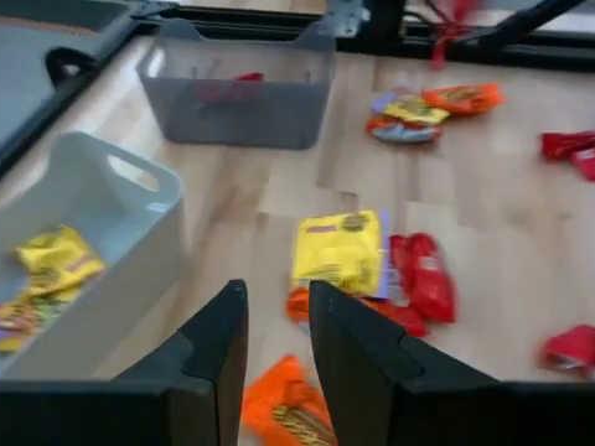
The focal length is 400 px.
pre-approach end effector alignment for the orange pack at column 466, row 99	right 242 mm, up 37 mm
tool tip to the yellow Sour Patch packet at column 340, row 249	217 mm
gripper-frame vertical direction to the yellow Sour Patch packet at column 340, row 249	down
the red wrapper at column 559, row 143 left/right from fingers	right 305 mm
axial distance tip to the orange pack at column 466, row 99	378 mm
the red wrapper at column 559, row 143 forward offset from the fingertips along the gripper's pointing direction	306 mm
